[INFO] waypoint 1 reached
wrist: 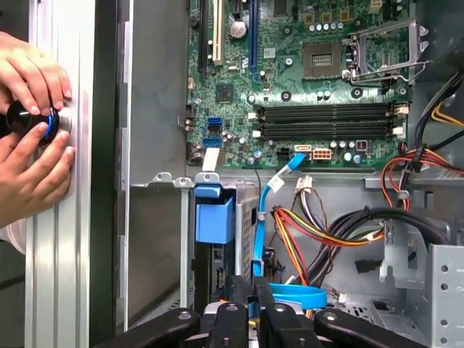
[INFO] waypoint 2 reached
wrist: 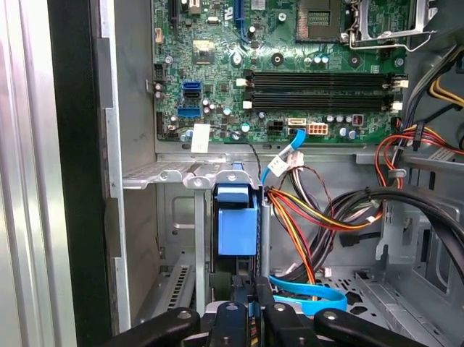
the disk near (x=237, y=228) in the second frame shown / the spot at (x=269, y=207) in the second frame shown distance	0.024 m
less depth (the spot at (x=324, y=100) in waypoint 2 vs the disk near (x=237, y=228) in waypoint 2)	The disk near (x=237, y=228) in waypoint 2
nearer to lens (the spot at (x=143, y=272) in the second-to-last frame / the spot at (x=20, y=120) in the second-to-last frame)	The spot at (x=143, y=272) in the second-to-last frame
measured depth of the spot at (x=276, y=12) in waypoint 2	0.272 m
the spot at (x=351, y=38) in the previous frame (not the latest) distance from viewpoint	0.304 m
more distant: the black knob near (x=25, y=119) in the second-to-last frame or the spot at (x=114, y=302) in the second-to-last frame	The black knob near (x=25, y=119) in the second-to-last frame
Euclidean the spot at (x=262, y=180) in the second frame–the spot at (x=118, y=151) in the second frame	0.131 m
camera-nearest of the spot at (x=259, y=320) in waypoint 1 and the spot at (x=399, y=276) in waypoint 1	The spot at (x=259, y=320) in waypoint 1
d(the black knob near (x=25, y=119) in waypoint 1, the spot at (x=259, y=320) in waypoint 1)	0.427 m
